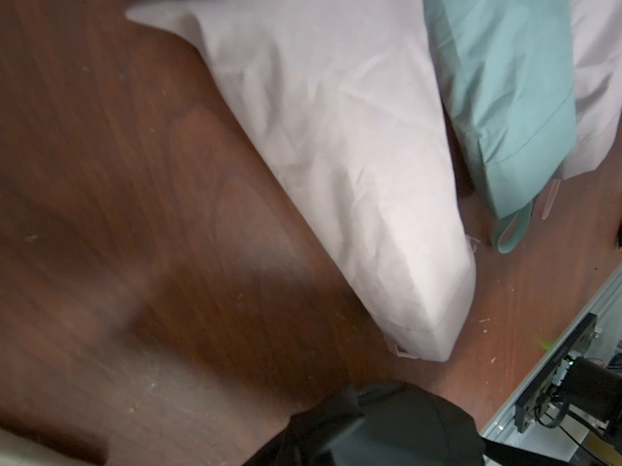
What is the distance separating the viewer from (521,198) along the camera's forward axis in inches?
7.36

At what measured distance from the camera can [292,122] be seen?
0.305 ft

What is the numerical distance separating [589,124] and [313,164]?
20.2 centimetres

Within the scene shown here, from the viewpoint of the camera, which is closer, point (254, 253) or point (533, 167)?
point (254, 253)

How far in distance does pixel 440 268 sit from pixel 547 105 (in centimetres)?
10.3

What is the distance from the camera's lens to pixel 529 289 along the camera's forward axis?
30.7cm

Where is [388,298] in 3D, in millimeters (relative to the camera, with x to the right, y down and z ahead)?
(34, 27, 135)

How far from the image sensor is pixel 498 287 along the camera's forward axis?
0.879 feet

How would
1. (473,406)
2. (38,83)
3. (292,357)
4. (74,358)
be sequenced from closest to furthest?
1. (38,83)
2. (74,358)
3. (292,357)
4. (473,406)

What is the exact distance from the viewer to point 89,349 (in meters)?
0.11

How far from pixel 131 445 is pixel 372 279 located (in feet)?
0.40

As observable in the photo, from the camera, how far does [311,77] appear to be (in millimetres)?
88

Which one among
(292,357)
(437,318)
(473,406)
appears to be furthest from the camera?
(473,406)

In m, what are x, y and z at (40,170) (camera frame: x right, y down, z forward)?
(-0.079, -0.017, 0.091)

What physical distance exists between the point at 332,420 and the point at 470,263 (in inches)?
4.17

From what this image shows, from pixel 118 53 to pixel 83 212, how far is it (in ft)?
0.15

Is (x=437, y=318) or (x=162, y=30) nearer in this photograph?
(x=162, y=30)

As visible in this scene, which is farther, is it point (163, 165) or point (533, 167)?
point (533, 167)

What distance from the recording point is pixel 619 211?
0.40 m

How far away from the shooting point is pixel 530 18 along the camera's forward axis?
0.14m

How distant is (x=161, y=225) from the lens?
0.11m

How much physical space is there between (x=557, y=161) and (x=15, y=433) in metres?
0.28

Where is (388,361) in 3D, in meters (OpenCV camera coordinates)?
(0.053, 0.083, 0.210)
